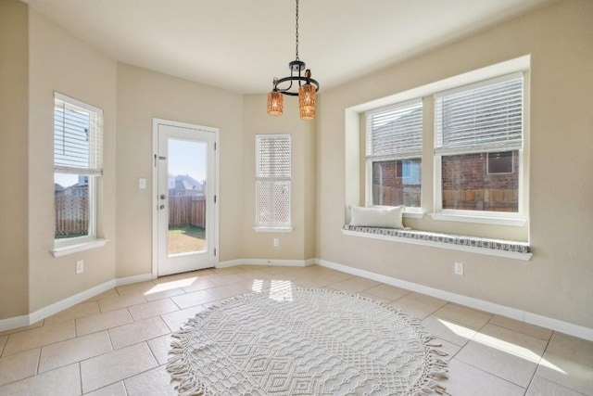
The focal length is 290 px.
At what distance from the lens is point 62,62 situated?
2.88 m

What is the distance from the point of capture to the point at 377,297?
324cm

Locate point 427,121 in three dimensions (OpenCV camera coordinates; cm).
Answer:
(166, -98, 362)

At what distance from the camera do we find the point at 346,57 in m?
3.38

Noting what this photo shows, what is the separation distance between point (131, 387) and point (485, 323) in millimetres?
2848

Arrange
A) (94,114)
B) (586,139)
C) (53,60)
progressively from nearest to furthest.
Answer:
(586,139), (53,60), (94,114)

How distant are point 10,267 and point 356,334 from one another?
304cm

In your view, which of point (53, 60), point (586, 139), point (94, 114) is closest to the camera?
point (586, 139)

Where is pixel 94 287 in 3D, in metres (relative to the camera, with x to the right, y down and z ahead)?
(-2.31, 1.03, 3.26)

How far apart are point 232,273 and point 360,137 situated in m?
2.81

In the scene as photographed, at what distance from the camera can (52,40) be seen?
9.07ft

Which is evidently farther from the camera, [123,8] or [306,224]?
[306,224]

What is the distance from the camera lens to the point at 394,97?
373cm

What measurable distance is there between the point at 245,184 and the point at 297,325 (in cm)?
264

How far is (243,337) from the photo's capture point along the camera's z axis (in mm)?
2318

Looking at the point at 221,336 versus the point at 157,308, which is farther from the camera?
the point at 157,308

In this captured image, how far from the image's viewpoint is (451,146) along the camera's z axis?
3404mm

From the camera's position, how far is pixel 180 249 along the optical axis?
410 cm

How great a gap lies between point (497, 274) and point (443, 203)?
1.03 metres

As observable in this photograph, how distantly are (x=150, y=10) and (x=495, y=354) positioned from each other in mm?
3966

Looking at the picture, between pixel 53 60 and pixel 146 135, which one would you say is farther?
pixel 146 135

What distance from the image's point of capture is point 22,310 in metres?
2.53

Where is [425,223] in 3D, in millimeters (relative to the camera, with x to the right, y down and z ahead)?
(1653, 332, 3654)
